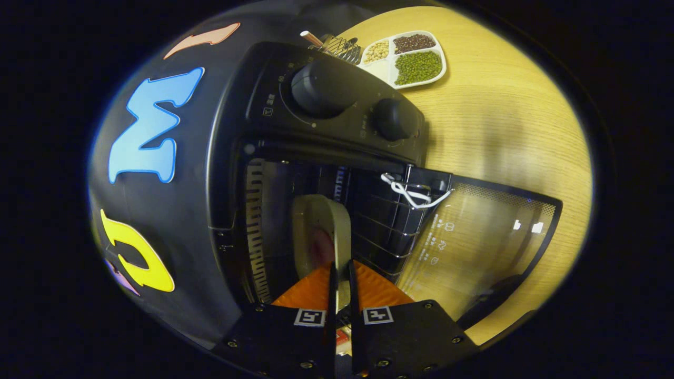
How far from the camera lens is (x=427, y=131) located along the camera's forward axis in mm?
169

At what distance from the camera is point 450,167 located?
0.495 ft

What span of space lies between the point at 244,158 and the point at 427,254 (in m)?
0.207

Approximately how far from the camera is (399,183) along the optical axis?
12.9 cm

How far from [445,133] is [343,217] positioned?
15.3 cm

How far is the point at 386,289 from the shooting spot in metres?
0.090

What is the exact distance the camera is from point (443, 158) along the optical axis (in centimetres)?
15.6

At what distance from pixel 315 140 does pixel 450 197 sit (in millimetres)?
151

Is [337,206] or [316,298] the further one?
[337,206]

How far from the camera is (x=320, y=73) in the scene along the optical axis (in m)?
0.063

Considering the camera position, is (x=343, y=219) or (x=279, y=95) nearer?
(x=279, y=95)

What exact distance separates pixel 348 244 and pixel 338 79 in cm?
13.4

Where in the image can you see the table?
(500, 121)

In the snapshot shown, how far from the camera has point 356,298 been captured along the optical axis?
0.081 m

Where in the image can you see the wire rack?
(376, 221)

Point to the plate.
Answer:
(318,237)

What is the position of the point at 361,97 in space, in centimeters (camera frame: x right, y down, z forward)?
(1.6, -7.4, 9.5)

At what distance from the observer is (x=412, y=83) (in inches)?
5.96

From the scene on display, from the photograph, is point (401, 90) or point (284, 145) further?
point (401, 90)

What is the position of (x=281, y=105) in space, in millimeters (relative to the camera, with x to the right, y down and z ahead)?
(-28, -49, 69)

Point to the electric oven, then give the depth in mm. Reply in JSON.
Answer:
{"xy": [295, 137], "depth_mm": 81}
